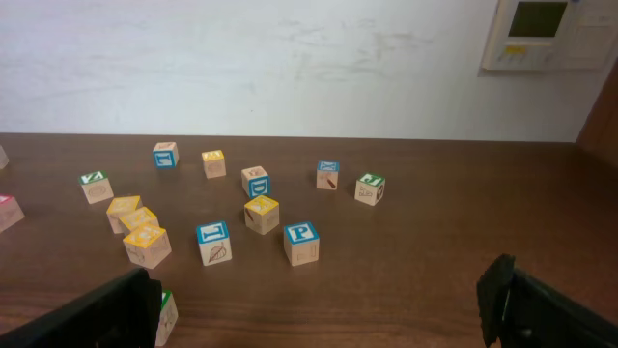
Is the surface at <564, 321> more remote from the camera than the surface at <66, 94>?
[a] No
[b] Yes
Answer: [a] No
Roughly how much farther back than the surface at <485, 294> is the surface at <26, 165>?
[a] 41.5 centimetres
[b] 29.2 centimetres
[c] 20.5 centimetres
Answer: [a] 41.5 centimetres
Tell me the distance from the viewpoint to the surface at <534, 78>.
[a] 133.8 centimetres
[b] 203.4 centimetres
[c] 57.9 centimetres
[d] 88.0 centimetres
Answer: [c] 57.9 centimetres
